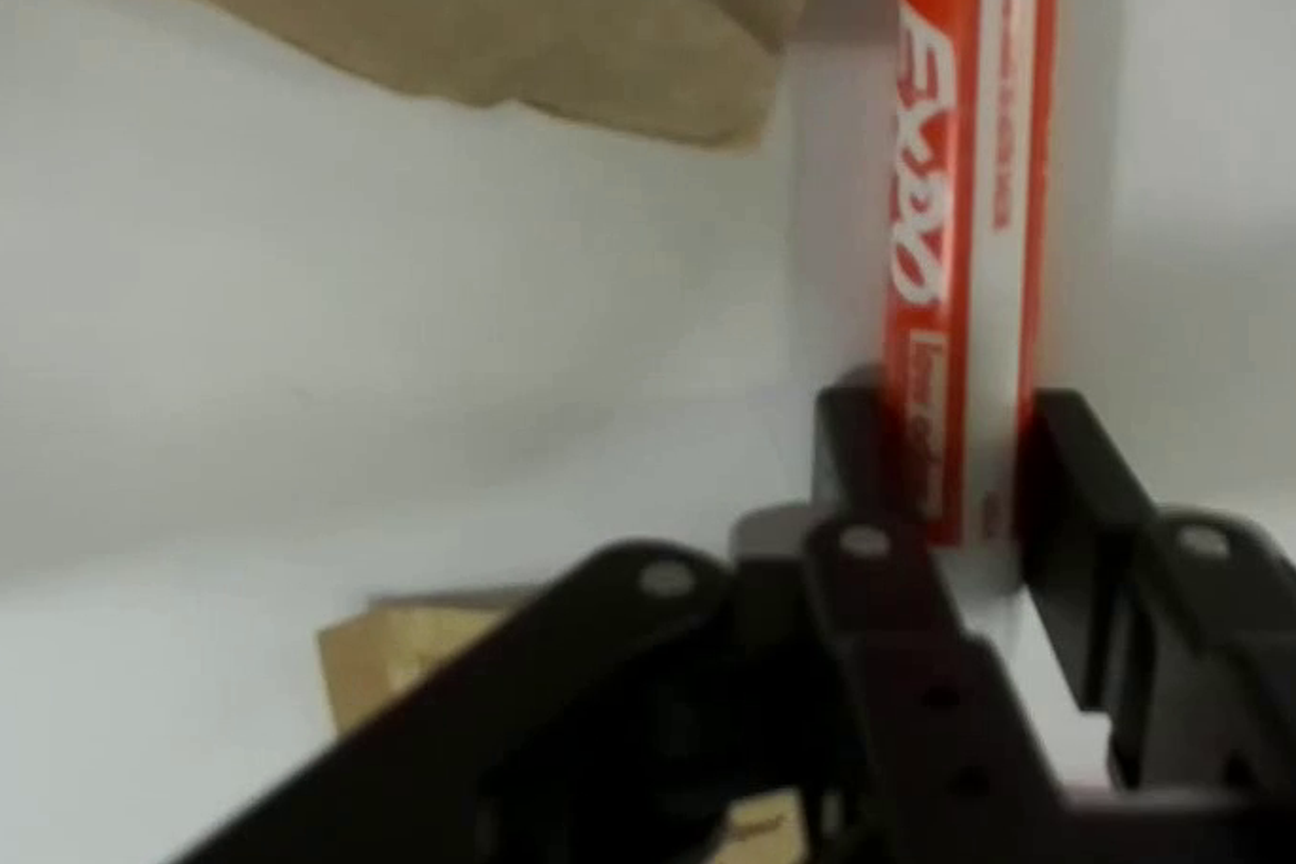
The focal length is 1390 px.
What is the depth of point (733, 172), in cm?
16.0
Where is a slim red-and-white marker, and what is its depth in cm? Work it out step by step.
Pixel: (975, 169)
Opposite edges: (899, 94), (1048, 98)
Span in pixels = sqrt((1048 - 899)^2 + (98 - 94)^2) = 149 px
Physical span: about 1.6 cm
Distance from the camera = focal length * physical span / span in pixels = 1390 * 1.6 / 149 = 14.9 cm
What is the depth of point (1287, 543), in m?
0.180
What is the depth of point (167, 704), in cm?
17.2
